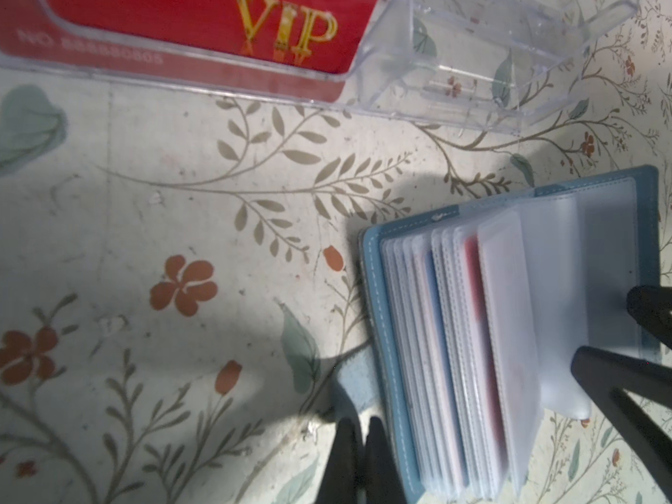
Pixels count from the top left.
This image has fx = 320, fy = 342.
> Which of the two, the surface at 655,194 or the surface at 326,413, is further from the camera?
Depth comparison of the surface at 655,194 and the surface at 326,413: the farther is the surface at 655,194.
> 90mm — is the surface at 366,211 closer than that to the camera? (yes/no)
No
> Along the camera's depth axis, how much farther is the surface at 474,180 than the surface at 44,488 (millimetres)? No need to be exact.
The depth gap between the surface at 44,488 and the farther surface at 474,180 is 68mm.
> camera to the surface at 413,236 distance pls
Use millimetres. No need to be exact.
From the viewpoint of this photo, the surface at 413,236 is 106mm away.
> Let me know the depth of the surface at 445,170. Use millimetres. No need to be exact.
The distance between the lens and the surface at 445,170 is 143mm.
> what is distance between the surface at 366,211 and the surface at 44,488
Use millimetres. No need to be exact.
Going straight from the surface at 366,211 to the surface at 44,488 covers 115mm.
